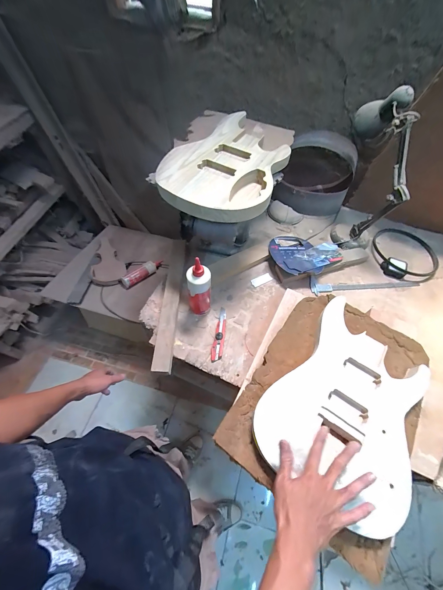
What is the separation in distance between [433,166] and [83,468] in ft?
4.02

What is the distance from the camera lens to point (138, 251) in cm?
136.4

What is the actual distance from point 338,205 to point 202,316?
0.73 metres

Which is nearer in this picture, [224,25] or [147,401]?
[224,25]

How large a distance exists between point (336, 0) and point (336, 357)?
94.9 centimetres

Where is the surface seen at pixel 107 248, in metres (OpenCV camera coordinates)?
(-0.611, -0.248, 1.325)

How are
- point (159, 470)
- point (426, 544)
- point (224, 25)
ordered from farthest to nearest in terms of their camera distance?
point (426, 544) → point (224, 25) → point (159, 470)

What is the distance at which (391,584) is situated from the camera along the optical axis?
960 millimetres

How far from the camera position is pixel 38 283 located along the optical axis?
1294mm

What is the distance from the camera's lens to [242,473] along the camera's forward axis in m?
1.15

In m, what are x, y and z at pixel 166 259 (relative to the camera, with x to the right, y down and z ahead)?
(-0.300, -0.193, 1.339)

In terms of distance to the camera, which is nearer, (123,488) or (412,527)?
(123,488)

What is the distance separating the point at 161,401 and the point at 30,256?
3.415 feet

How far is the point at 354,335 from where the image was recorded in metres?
0.61

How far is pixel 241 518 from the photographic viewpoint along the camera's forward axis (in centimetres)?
106.4

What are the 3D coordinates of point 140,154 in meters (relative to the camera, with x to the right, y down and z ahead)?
(-0.382, -0.665, 1.168)

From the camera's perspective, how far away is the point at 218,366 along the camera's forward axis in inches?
28.12

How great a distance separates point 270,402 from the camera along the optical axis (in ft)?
1.75

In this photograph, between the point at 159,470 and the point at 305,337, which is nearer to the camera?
the point at 159,470

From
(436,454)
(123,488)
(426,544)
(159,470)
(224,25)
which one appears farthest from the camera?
(426,544)

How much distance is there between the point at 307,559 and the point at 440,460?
49.6 centimetres

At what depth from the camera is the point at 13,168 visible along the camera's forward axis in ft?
3.65

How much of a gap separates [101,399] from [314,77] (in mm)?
1679
